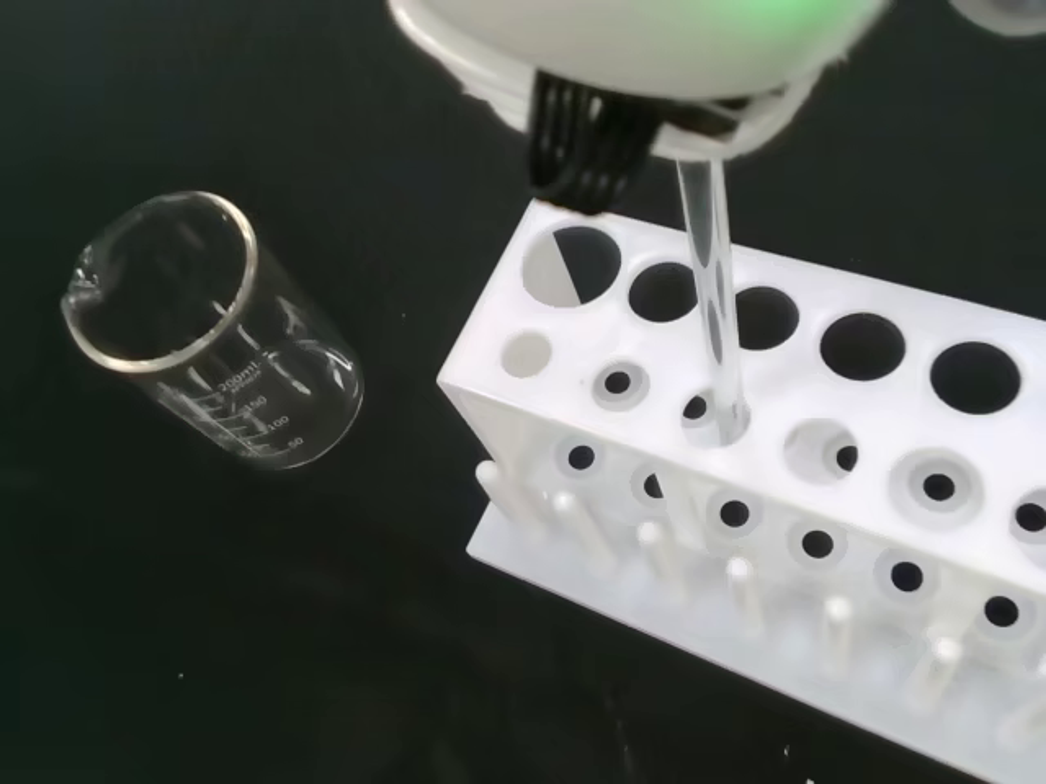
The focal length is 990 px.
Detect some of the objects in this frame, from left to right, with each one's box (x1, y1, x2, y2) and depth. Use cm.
1. clear glass beaker: [62, 191, 363, 469]; 37.8 cm
2. white test tube rack: [440, 204, 1046, 784]; 32.9 cm

